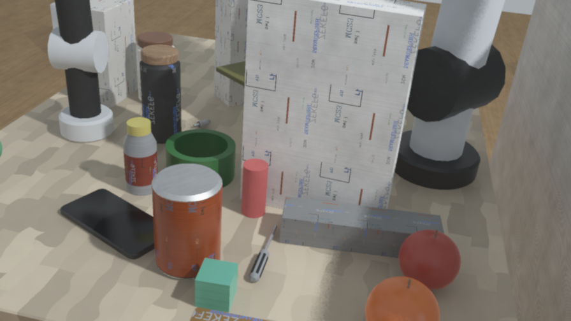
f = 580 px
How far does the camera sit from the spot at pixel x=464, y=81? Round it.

76 centimeters

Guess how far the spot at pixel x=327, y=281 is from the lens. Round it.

65 centimeters

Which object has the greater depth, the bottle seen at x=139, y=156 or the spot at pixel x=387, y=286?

the bottle seen at x=139, y=156

